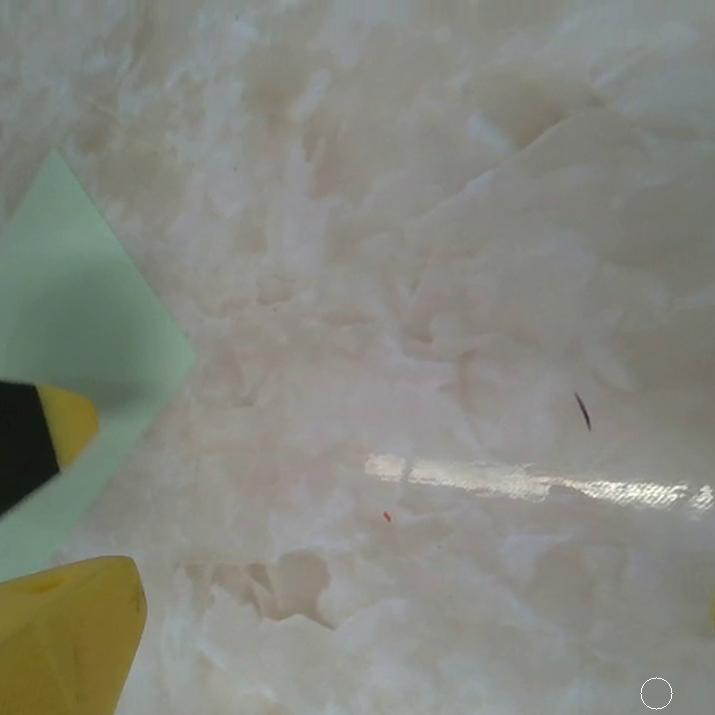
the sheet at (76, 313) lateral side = Left
